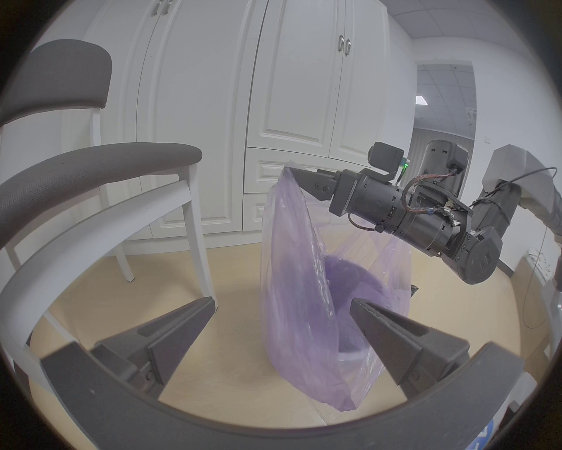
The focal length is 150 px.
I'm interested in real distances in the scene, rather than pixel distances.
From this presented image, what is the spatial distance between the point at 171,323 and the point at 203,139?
570 mm

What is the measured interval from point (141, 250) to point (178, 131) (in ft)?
1.729

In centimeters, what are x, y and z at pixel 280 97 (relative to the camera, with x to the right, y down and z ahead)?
(-0.1, -49.0, 47.3)

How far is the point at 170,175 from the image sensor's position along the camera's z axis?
459 millimetres

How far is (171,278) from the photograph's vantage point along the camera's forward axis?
1.545ft

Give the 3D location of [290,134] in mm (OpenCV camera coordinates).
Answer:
(40, -373, 563)

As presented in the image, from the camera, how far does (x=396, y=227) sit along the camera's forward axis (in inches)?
5.79

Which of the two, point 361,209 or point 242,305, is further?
point 242,305

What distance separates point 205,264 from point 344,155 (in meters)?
0.784

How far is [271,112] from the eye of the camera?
1.616 feet

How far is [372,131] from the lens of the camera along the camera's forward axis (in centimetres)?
70.2

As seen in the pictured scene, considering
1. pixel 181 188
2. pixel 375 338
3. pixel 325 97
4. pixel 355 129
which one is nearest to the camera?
pixel 375 338

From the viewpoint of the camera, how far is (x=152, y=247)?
0.546 m

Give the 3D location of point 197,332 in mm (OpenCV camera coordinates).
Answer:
(-48, 62, 69)

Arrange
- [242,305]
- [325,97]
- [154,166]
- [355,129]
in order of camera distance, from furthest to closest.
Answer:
[355,129]
[325,97]
[242,305]
[154,166]

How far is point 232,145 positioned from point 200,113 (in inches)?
6.33

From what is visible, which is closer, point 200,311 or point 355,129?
point 200,311

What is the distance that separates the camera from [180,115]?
37.9 cm

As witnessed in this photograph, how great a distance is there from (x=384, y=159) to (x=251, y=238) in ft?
2.173

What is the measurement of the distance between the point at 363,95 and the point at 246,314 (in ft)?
3.606

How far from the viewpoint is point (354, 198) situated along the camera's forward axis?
162mm

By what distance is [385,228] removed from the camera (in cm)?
15.8

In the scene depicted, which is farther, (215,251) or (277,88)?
(215,251)
